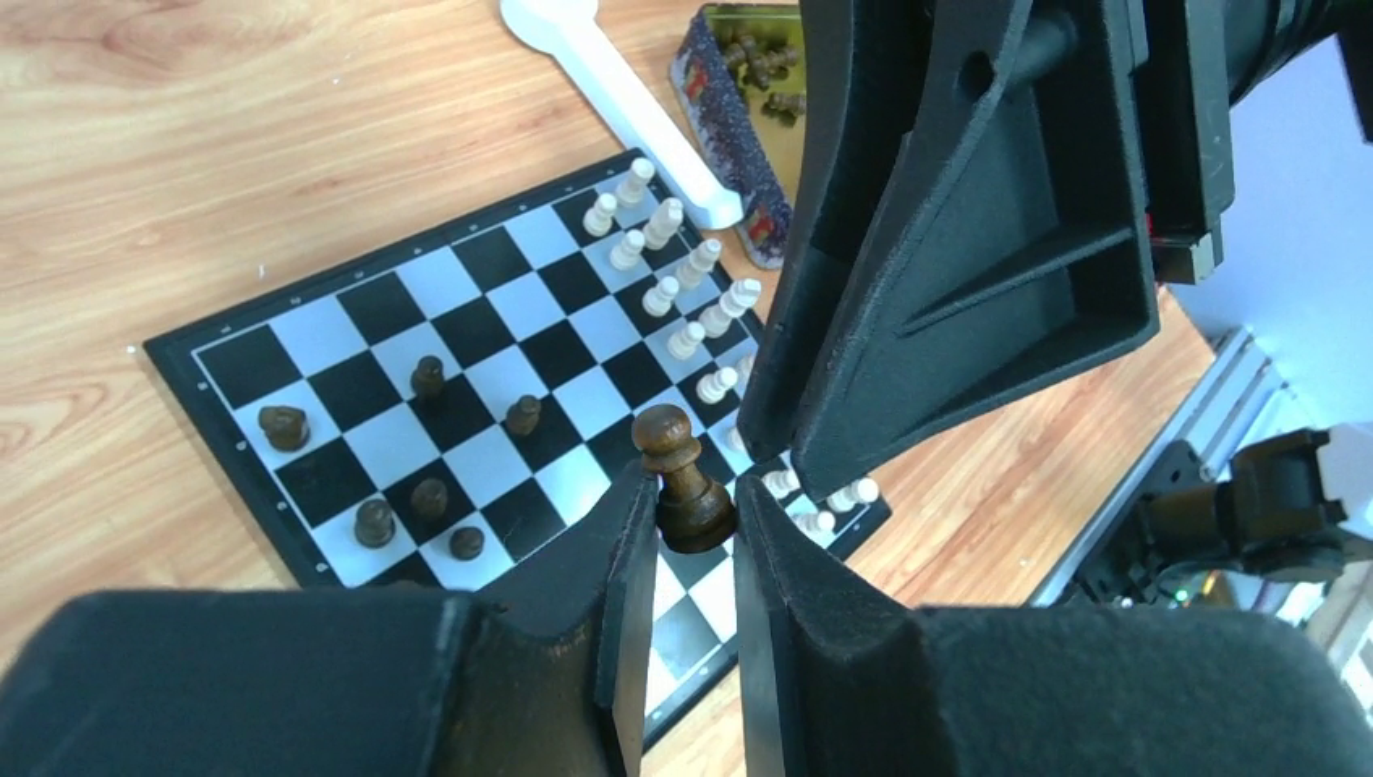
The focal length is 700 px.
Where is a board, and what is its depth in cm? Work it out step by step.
Pixel: (497, 295)
Opposite edges: (240, 494), (698, 313)
Size in pixels = sqrt((698 - 240)^2 + (494 - 313)^2) = 492 px
True size: about 24.9 cm
Distance from the camera = focal length * true size / size in pixels = 700 * 24.9 / 492 = 35.4 cm
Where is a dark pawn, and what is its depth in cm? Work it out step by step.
Pixel: (698, 518)
Opposite edges: (649, 408), (710, 549)
Size in pixels = sqrt((710 - 649)^2 + (549 - 408)^2) = 154 px
True size: about 2.9 cm
Distance from the camera = focal length * true size / size in pixels = 700 * 2.9 / 154 = 13.2 cm
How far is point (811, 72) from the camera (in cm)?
16.1
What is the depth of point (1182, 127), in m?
0.13
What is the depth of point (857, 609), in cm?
7.3
